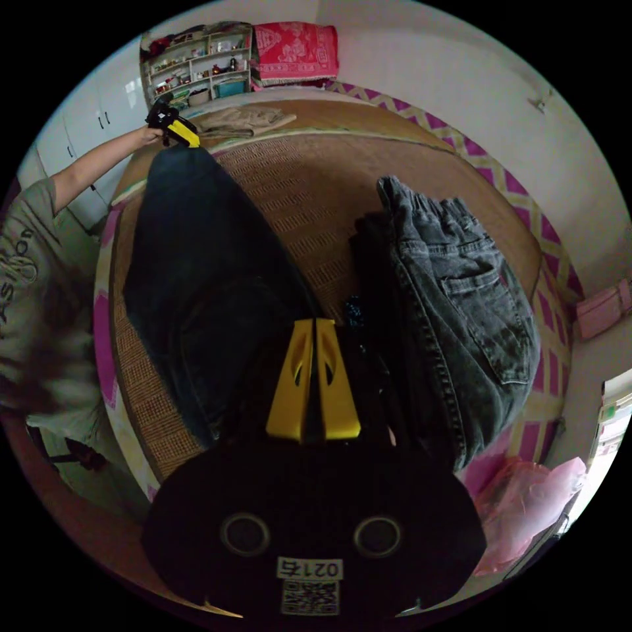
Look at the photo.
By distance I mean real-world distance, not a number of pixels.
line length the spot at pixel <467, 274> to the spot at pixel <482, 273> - 4.9 centimeters.
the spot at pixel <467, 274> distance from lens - 25.9 centimeters.
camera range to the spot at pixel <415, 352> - 22.6 centimeters.
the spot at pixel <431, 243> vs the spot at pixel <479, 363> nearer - The spot at pixel <479, 363>.
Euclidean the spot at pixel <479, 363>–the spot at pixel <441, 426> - 9.9 centimeters.
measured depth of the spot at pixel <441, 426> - 18.6 centimeters.
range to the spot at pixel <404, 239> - 22.6 centimeters.
